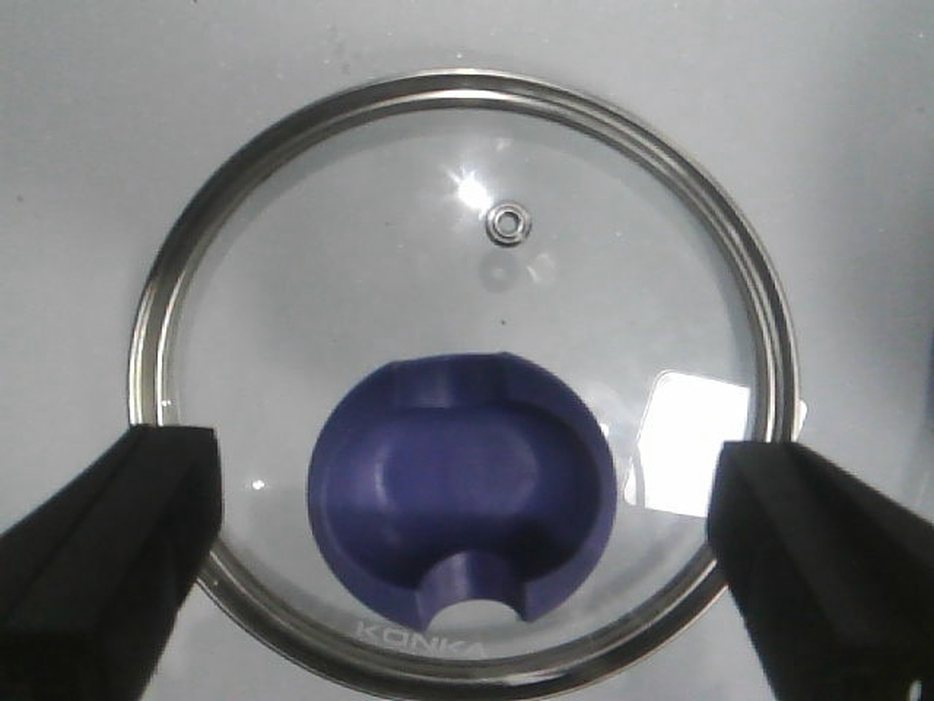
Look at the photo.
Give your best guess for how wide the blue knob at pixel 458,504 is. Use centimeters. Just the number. 6.1
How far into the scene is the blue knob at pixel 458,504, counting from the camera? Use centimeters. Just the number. 15.0
